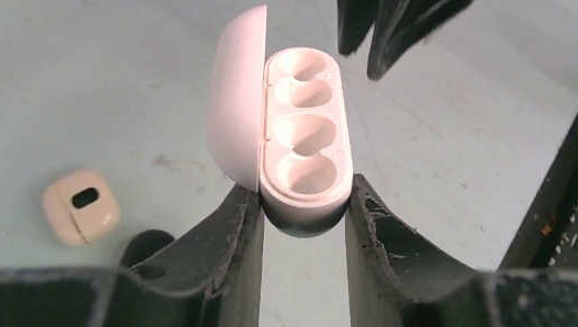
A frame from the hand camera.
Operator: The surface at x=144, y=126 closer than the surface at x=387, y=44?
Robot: No.
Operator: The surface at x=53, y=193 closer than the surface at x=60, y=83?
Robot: Yes.
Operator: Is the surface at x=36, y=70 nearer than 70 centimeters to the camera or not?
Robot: Yes.
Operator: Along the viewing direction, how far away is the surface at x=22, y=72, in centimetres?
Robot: The surface at x=22, y=72 is at a depth of 41.2 centimeters.
